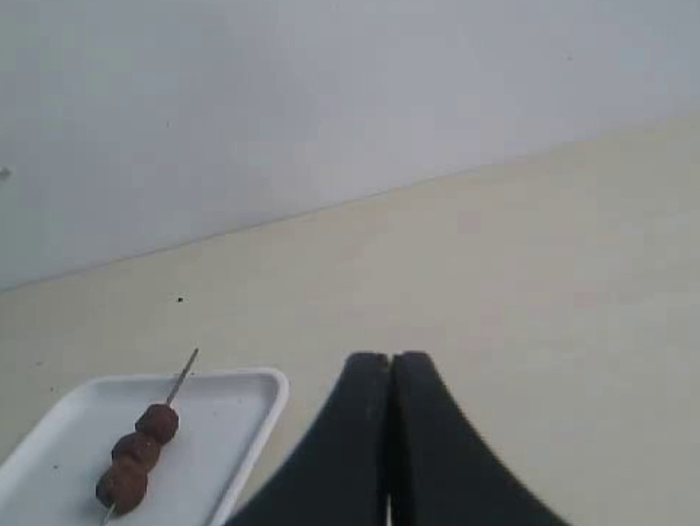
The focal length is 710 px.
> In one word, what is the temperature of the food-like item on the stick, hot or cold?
Unknown
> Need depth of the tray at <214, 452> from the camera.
44.8 cm
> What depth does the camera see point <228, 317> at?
58.2 cm
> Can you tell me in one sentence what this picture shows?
A dark gripper reaches over a pale, plain surface, with a white tray at the lower left holding a skewer of three round brown pieces.
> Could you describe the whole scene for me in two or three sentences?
A light beige surface fills most of the view, with a pale wall or backdrop behind it. At the lower left is a white tray holding a stick with three brown, ball-shaped pieces on it. The dark jaws of a gripper come in from the bottom edge.
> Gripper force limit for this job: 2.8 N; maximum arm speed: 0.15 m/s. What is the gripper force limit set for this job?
2.8 N
